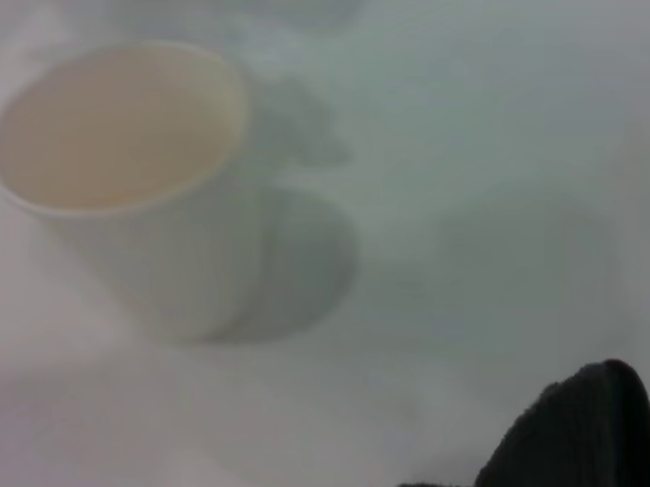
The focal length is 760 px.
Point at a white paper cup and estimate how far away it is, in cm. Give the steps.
Position in the image: (119, 148)
Opposite edges: (58, 67), (258, 269)
Span in the image = √((258 - 58)² + (269 - 67)²) = 284 px
Actual span ≈ 8.9 cm
Depth = focal length × actual span / span in the image = 760 × 8.9 / 284 = 23.8 cm
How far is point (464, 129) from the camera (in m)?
0.327
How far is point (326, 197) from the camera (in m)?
0.308
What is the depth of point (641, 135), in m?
0.317
